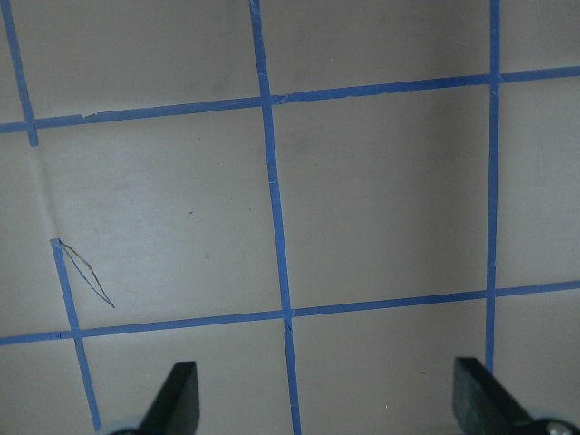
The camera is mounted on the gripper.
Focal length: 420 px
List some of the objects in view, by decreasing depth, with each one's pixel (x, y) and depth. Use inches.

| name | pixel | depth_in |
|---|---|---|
| blue tape | [559, 286] | 19.3 |
| blue tape | [21, 339] | 19.2 |
| blue tape | [565, 72] | 17.2 |
| blue tape | [372, 90] | 17.2 |
| blue tape | [156, 111] | 17.2 |
| blue tape | [9, 127] | 17.1 |
| blue tape | [25, 102] | 16.9 |
| blue tape | [259, 49] | 16.7 |
| blue tape | [495, 13] | 16.6 |

